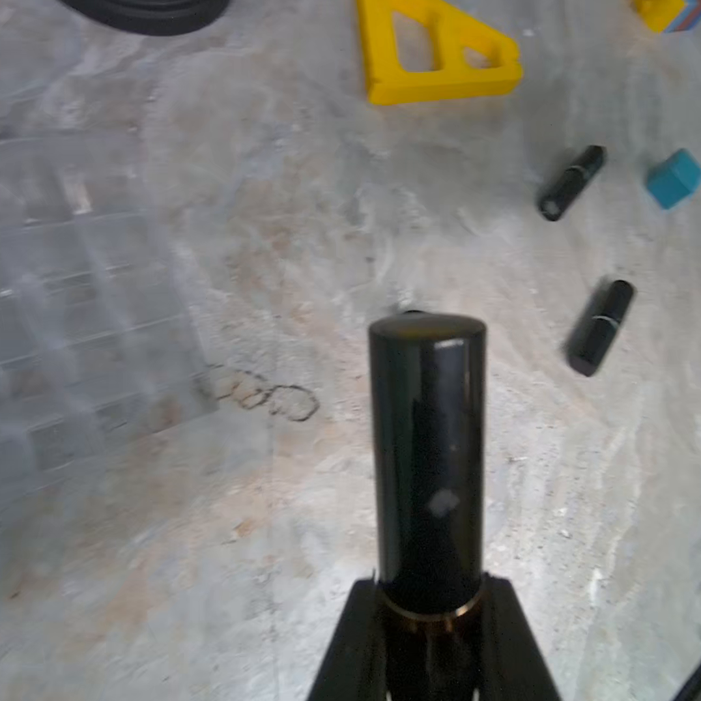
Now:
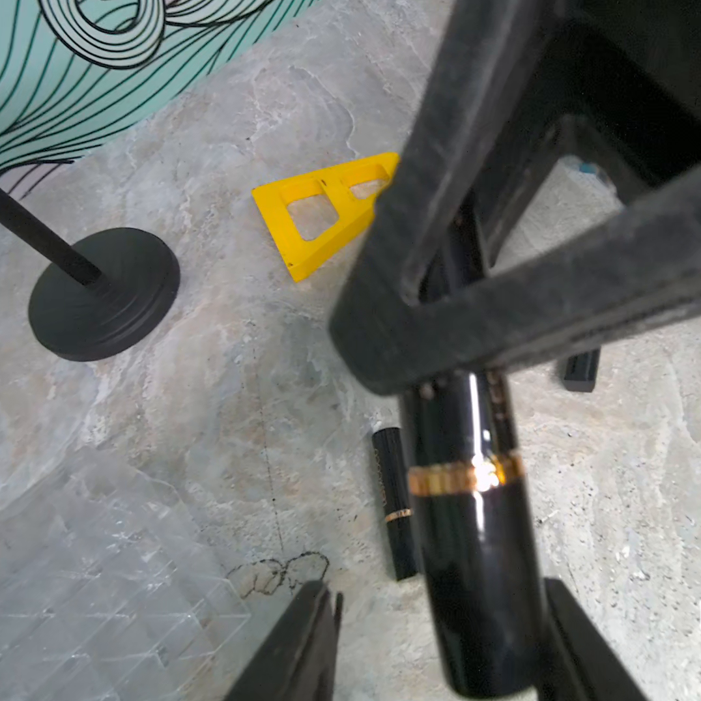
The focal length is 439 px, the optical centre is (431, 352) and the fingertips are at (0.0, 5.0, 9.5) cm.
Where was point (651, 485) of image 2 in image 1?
[597, 471]
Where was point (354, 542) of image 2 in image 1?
[348, 400]
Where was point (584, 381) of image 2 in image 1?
[590, 365]
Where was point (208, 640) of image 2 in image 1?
[160, 421]
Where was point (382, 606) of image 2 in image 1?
[358, 469]
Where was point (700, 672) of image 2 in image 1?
[577, 616]
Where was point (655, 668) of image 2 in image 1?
[551, 603]
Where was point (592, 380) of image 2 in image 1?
[594, 368]
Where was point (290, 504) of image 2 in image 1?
[294, 331]
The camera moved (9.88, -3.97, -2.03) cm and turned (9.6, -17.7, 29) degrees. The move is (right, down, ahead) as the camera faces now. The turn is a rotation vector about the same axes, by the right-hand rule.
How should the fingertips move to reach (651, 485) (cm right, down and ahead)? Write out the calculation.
In image 1: (597, 471)
Lens distortion: small
With the camera's turn undone = (597, 471) rotated by (-9.6, 17.7, -29) degrees = (861, 423)
Shift in x = 861 − 651 = 210 px
Pixels from centre = 861 − 431 = 430 px
Depth = (focal length × move right − pixels from centre × move ahead) ÷ shift = (439 × 9.88 − 430 × (-2.03)) ÷ 210 = (4337.32 − (-872.9)) ÷ 210 = 5210.22 ÷ 210 = 24.8 cm
Right of the camera ≈ 12.5 cm
Down from the camera ≈ 7.1 cm
Offset = (right, down, depth) − fingertips = (12.5, 7.1, 24.8) − (0.0, 5.0, 9.5) = (12.5, 2.1, 15.3) cm
Between the fingers? no
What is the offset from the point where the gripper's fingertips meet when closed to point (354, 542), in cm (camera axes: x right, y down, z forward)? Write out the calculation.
In image 1: (348, 400)
Lens distortion: small
With the camera's turn undone = (348, 400) rotated by (-9.6, 17.7, -29) degrees = (533, 475)
Shift in x = 533 − 354 = 179 px
Pixels from centre = 533 − 431 = 102 px
Depth = (focal length × move right − pixels from centre × move ahead) ÷ shift = (439 × 9.88 − 102 × (-2.03)) ÷ 179 = (4337.32 − (-207.06)) ÷ 179 = 4544.38 ÷ 179 = 25.4 cm
Right of the camera ≈ -4.5 cm
Down from the camera ≈ 10.3 cm
Offset = (right, down, depth) − fingertips = (-4.5, 10.3, 25.4) − (0.0, 5.0, 9.5) = (-4.5, 5.3, 15.9) cm
Between the fingers? no
